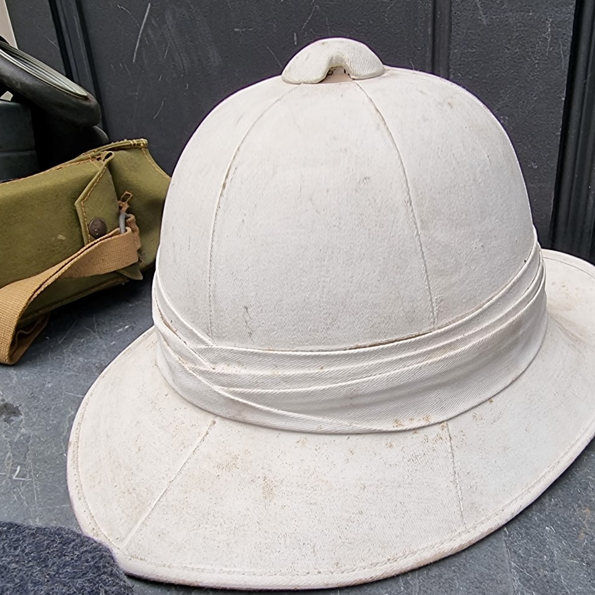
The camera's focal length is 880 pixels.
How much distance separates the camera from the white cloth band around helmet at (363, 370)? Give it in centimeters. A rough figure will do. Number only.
47
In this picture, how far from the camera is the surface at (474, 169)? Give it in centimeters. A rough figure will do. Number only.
49
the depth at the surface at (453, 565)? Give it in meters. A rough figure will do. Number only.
0.49
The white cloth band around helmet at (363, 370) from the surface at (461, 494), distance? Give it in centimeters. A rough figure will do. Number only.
9
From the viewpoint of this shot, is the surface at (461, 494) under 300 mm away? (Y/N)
N
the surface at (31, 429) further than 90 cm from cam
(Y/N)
N
